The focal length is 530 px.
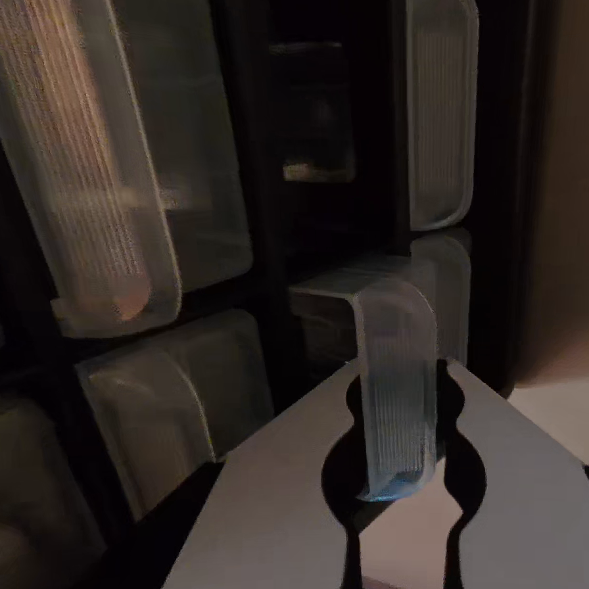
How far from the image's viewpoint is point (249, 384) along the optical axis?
0.115 m

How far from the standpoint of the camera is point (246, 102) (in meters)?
0.108

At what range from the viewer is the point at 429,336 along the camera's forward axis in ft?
0.394

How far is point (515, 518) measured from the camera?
73 mm

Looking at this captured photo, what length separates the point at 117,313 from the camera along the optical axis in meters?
0.090

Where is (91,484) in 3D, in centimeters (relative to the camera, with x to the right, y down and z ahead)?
(-3.3, 3.3, 9.2)

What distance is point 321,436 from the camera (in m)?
0.100

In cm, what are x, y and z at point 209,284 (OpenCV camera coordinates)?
(-1.5, 0.0, 10.9)

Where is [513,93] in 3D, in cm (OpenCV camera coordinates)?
(6.4, -5.6, 16.0)

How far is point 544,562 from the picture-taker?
0.064 m

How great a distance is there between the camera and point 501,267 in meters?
0.172

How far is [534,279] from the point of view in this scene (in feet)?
0.612
